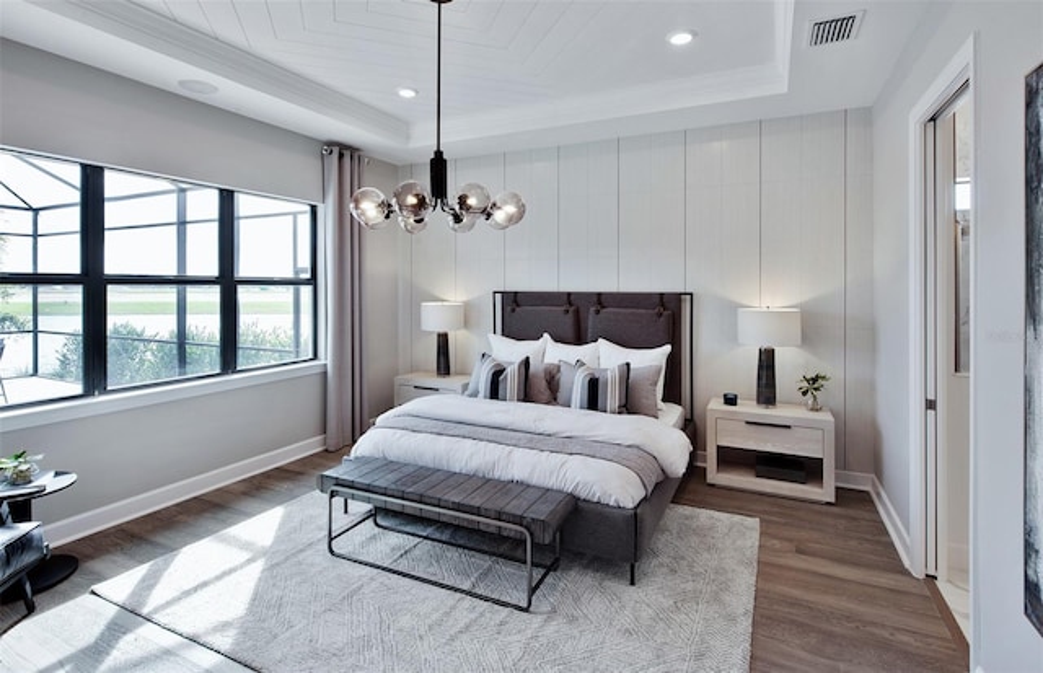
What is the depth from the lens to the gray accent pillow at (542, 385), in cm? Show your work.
Opposite edges: (542, 363), (542, 403)
Physical size across the view ≈ 30.8 cm
Size in the image = 403 − 363 = 40 px
Focal length ≈ 550 px
Distance = focal length × physical size / size in the image = 550 × 30.8 / 40 = 423.5 cm
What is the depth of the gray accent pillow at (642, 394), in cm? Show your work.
Opposite edges: (648, 364), (645, 415)
Physical size across the view ≈ 35.7 cm
Size in the image = √((648 − 645)² + (415 − 364)²) = 51 px
Distance = focal length × physical size / size in the image = 550 × 35.7 / 51 = 385.0 cm
